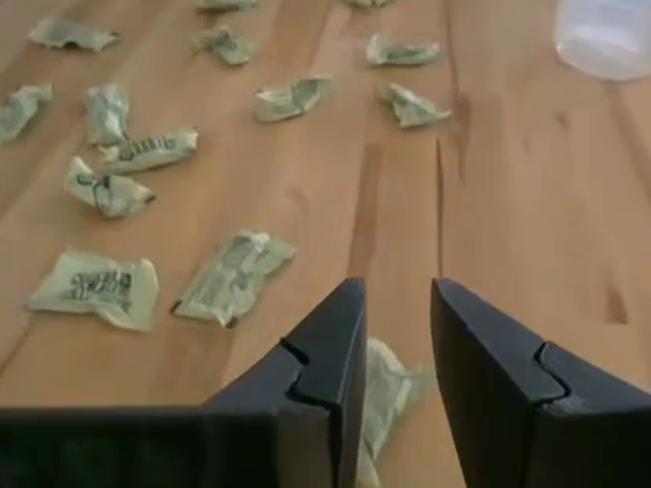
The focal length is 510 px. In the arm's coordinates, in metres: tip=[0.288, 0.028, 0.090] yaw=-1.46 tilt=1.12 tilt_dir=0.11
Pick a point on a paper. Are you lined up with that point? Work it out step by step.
Paper: at (104, 286)
Where the gripper would land if lowered straight down: (390, 468)
Error right in the image ~ -0.127 m
Error up in the image ~ 0.073 m
Image right, in the arm's axes = (cos(yaw), sin(yaw)) = (cos(-1.46), sin(-1.46)) = (0.111, -0.994)
Image up, in the arm's axes = (-sin(yaw), cos(yaw)) = (0.994, 0.111)
Move = error right * image right + error up * image up = -0.127 * (0.111, -0.994) + 0.073 * (0.994, 0.111) = (0.058, 0.134) m
New position = tip + move = (0.288, 0.028) + (0.058, 0.134) = (0.346, 0.162) m
Length of the move = sqrt(0.058**2 + 0.134**2) = 0.146 m
Lined up (within 0.02 m)? 0.146 >= 0.02, so no
